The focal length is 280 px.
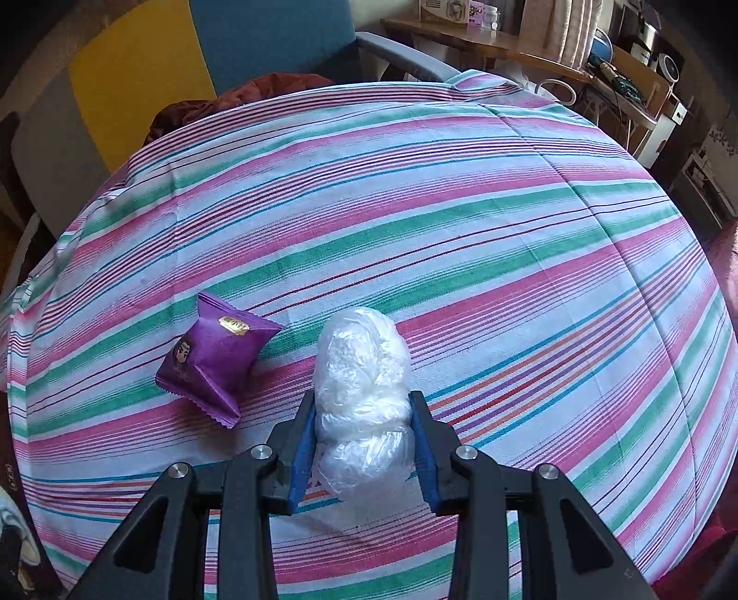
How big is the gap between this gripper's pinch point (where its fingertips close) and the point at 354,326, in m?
0.041

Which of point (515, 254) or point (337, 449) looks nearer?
point (337, 449)

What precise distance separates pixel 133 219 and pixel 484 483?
12.22 inches

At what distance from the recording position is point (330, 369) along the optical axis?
103mm

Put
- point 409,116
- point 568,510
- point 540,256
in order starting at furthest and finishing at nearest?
point 409,116 > point 540,256 > point 568,510

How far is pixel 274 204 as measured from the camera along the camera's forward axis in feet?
0.588

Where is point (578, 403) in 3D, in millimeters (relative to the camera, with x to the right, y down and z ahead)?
(118, 45, 117)

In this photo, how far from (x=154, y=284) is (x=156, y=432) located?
0.104 metres

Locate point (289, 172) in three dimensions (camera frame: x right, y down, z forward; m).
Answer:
(-0.056, -0.116, 0.192)

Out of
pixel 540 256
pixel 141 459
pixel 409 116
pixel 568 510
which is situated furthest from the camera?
pixel 409 116

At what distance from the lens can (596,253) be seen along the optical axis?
153mm

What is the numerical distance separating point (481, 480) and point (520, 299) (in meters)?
0.114

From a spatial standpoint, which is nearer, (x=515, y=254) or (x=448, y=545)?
(x=448, y=545)

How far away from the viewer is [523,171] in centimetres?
18.7

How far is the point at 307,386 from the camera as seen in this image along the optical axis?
0.435 feet

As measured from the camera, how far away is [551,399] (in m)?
0.121

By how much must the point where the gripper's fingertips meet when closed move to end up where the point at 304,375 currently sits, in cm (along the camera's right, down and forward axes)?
(-3.0, -1.1, 0.6)

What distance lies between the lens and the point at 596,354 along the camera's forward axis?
12.7cm

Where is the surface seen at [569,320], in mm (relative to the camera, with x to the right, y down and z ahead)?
(122, -1, 135)

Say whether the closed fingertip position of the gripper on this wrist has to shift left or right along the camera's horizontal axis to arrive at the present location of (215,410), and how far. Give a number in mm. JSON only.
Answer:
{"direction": "left", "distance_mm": 67}

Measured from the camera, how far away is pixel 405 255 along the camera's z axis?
15.8cm

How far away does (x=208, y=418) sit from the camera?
0.128m

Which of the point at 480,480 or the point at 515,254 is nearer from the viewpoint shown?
the point at 480,480

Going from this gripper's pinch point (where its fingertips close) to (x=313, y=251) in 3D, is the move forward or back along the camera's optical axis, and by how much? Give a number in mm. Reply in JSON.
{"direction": "forward", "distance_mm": 33}

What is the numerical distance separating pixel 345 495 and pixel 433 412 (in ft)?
0.184

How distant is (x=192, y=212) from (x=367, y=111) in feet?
0.625

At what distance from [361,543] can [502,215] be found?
0.688ft
